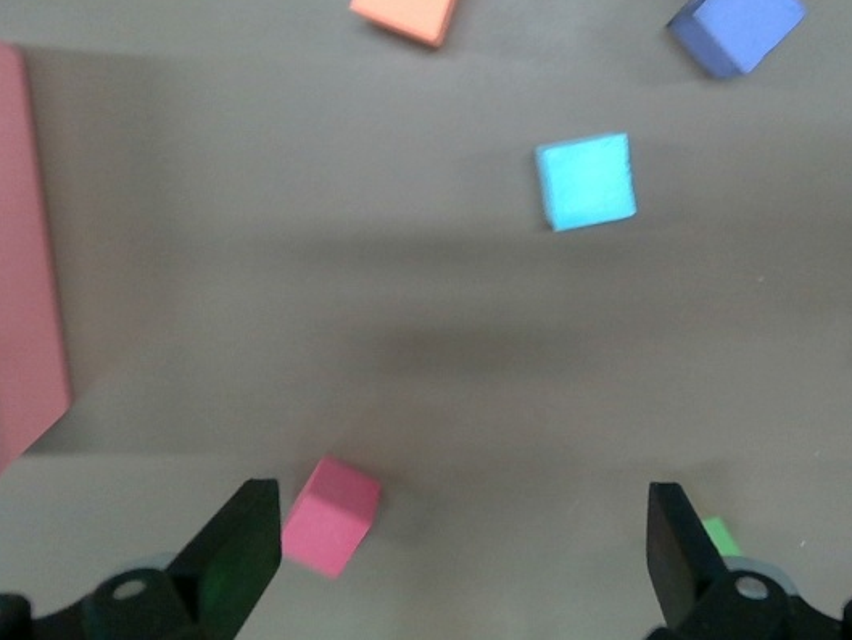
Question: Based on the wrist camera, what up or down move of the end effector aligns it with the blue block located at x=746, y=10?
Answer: up: 8.3 inches

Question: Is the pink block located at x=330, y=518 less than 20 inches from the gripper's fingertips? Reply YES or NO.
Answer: YES

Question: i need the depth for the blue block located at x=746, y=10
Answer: about 16.9 inches

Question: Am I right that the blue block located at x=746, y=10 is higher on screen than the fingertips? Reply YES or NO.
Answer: YES

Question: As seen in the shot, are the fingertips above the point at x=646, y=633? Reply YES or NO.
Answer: YES

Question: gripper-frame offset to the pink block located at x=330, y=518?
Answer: left: 5.2 inches / down: 7.0 inches / forward: 12.9 inches

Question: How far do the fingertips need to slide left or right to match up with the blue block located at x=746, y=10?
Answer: right: 6.9 inches

